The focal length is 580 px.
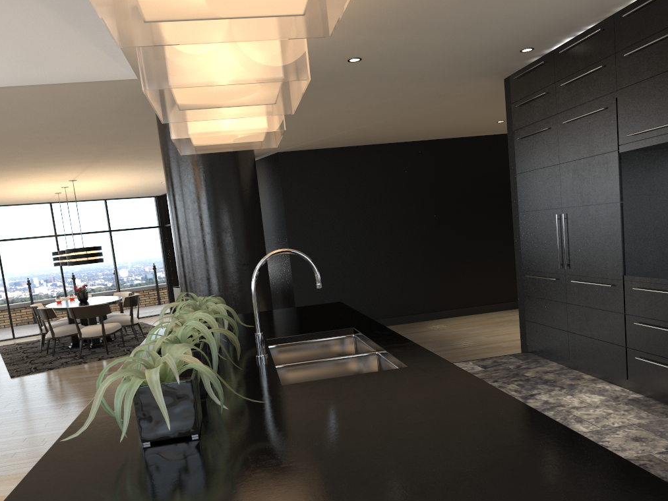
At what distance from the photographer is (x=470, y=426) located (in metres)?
1.29

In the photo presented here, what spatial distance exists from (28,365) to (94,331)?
106cm

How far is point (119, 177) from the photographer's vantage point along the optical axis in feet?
31.4

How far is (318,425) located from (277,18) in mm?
1047

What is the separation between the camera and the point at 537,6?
3.64 m

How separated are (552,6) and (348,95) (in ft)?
7.09

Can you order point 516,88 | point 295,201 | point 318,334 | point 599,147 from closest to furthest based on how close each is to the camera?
1. point 318,334
2. point 599,147
3. point 516,88
4. point 295,201

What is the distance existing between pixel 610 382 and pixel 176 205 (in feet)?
11.6

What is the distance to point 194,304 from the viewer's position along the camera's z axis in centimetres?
256

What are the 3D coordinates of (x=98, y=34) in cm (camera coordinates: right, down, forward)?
(-163, -149, 419)

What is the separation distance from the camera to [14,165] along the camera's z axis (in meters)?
7.35

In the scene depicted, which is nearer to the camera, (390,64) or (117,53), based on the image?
(117,53)

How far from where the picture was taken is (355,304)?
28.8 ft

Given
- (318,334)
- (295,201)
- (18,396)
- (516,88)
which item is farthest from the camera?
(295,201)

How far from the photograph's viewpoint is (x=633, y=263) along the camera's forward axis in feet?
13.0

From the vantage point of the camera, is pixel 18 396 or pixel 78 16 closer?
pixel 78 16

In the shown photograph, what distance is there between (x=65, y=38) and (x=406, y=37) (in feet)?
7.63

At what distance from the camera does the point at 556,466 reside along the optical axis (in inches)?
40.8

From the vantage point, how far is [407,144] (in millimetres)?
8888

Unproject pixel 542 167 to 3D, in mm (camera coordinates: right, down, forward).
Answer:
(1719, -677, 4890)

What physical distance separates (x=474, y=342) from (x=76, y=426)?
238 inches

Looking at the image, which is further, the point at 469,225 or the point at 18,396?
the point at 469,225

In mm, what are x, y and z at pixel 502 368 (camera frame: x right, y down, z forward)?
(1449, 1009, 4923)
